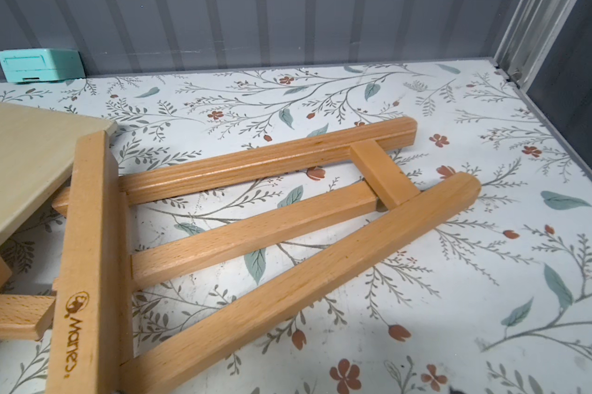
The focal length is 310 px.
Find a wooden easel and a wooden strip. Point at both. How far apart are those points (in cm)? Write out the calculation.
Wooden easel: pixel (94, 365), depth ≈ 12.7 cm
Wooden strip: pixel (212, 246), depth ≈ 20.5 cm
Difference in the image plane ≈ 5.0 cm
Depth difference = 20.5 - 12.7 = 7.8 cm
Total distance = sqrt(difference in the image plane^2 + depth difference^2) = sqrt(5.0^2 + 7.8^2) = 9.3 cm
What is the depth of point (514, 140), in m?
0.27
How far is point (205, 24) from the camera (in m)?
0.37
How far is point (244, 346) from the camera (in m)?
0.17
